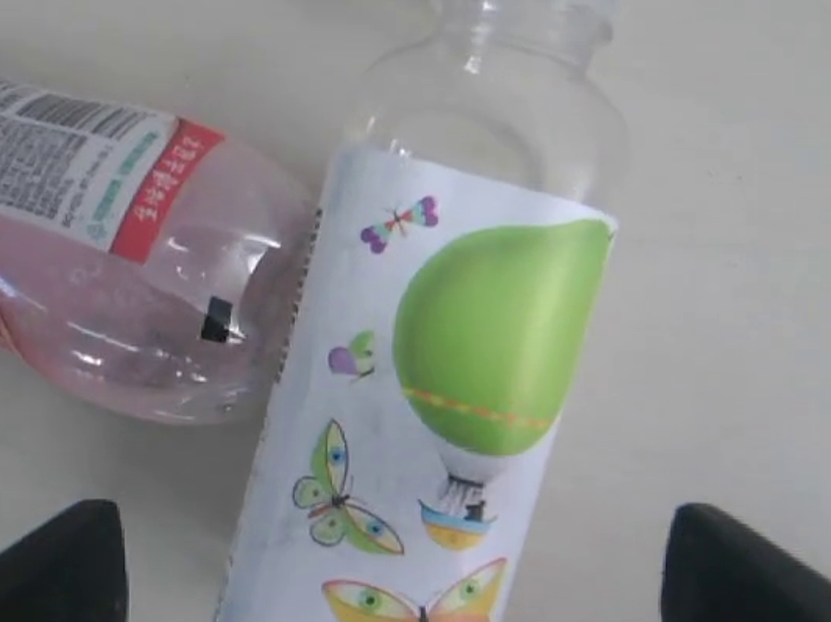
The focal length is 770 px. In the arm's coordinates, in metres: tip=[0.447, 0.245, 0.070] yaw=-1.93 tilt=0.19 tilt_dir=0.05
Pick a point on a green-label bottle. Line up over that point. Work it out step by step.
Green-label bottle: at (435, 452)
Where the gripper would land: (411, 488)
Offset right in the image ≈ 0.004 m
Offset up in the image ≈ 0.007 m
Image right, in the arm's axes = (cos(yaw), sin(yaw)) = (cos(-1.93), sin(-1.93)) = (-0.352, -0.936)
Image up, in the arm's axes = (-sin(yaw), cos(yaw)) = (0.936, -0.352)
Move = offset right × image right + offset up × image up = 0.004 × (-0.352, -0.936) + 0.007 × (0.936, -0.352) = (0.005, -0.006) m
Goal = tip + move = (0.447, 0.245) + (0.005, -0.006) = (0.452, 0.239) m
Distance to move = √(0.005² + (-0.006)²) = 0.008 m
Already lined up (within 0.02 m)? 0.008 < 0.02, so yes
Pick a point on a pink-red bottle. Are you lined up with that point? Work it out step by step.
Pink-red bottle: at (84, 267)
Where the gripper would land: (411, 488)
Offset right in the image ≈ -0.067 m
Offset up in the image ≈ 0.041 m
Image right, in the arm's axes = (cos(yaw), sin(yaw)) = (cos(-1.93), sin(-1.93)) = (-0.352, -0.936)
Image up, in the arm's axes = (-sin(yaw), cos(yaw)) = (0.936, -0.352)
Move = offset right × image right + offset up × image up = -0.067 × (-0.352, -0.936) + 0.041 × (0.936, -0.352) = (0.062, 0.048) m
Goal = tip + move = (0.447, 0.245) + (0.062, 0.048) = (0.509, 0.293) m
Distance to move = √(0.062² + 0.048²) = 0.078 m
Lined up (within 0.02 m)? 0.078 ≥ 0.02, so no
